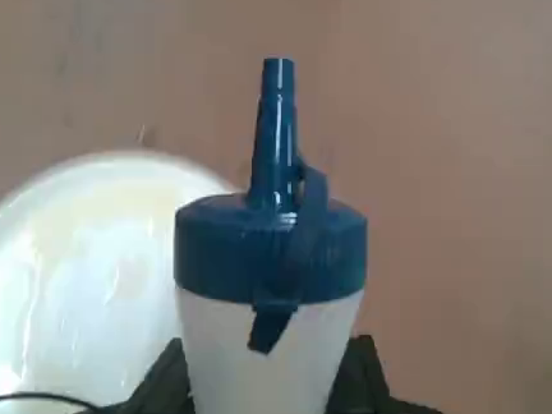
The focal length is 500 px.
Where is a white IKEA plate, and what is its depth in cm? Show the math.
Pixel: (60, 306)
Opposite edges: (33, 390), (122, 152)
Size in the image = sqrt((122 - 33)**2 + (390 - 152)**2) = 254 px
True size ~ 13.8 cm
Depth = focal length * true size / size in the image = 500 * 13.8 / 254 = 27.2 cm
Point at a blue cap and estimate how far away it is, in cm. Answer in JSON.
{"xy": [274, 248], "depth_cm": 10.2}
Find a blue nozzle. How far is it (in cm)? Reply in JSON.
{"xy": [276, 165], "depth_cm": 11.6}
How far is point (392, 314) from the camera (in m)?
0.367
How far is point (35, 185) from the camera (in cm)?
26.5
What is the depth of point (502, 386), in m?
0.396
